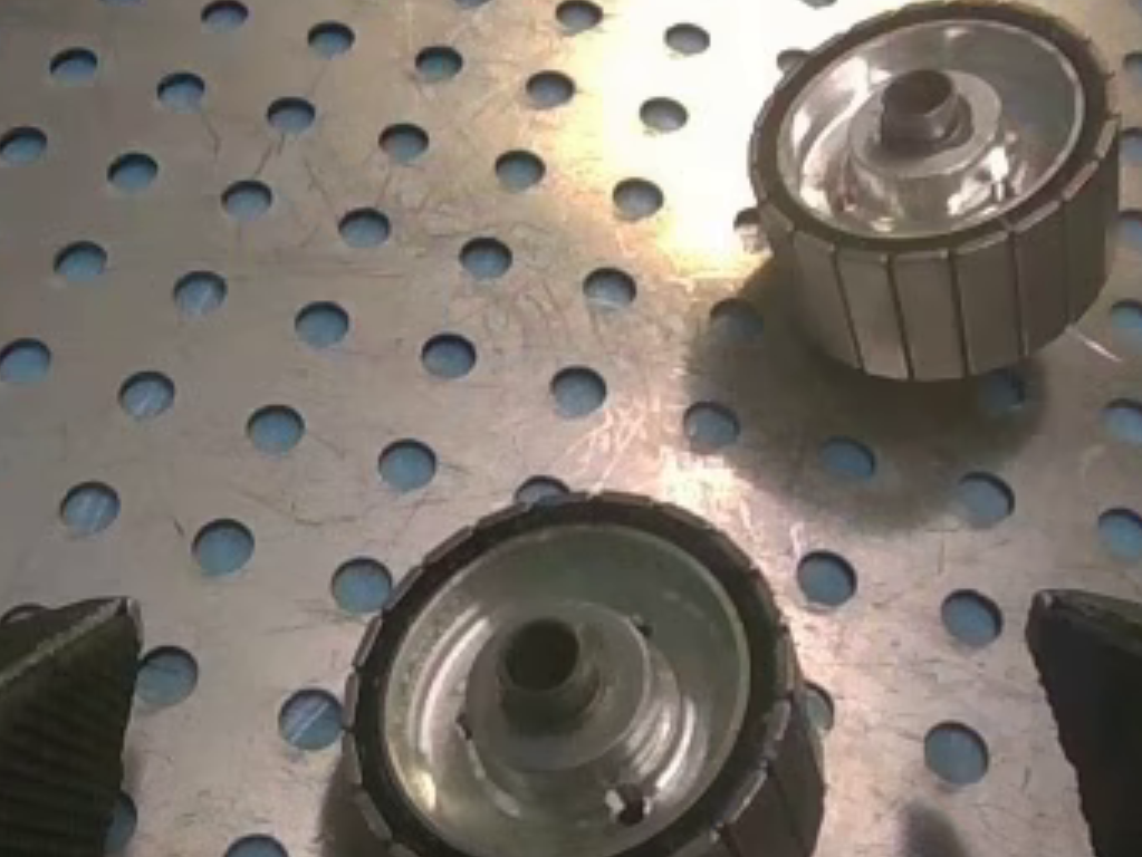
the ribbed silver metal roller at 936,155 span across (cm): 3.4
